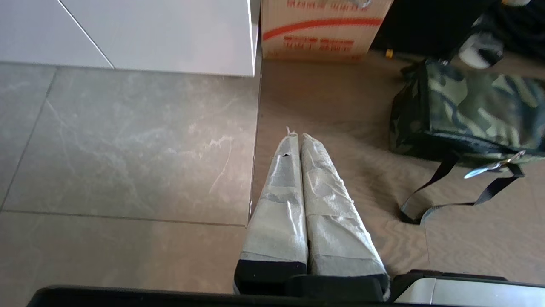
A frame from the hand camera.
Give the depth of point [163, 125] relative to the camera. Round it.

29 in

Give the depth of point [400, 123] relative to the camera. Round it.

28 in

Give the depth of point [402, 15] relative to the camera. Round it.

28 in

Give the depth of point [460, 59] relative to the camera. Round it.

34 in

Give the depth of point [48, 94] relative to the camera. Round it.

31 in

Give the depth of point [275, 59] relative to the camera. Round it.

33 in

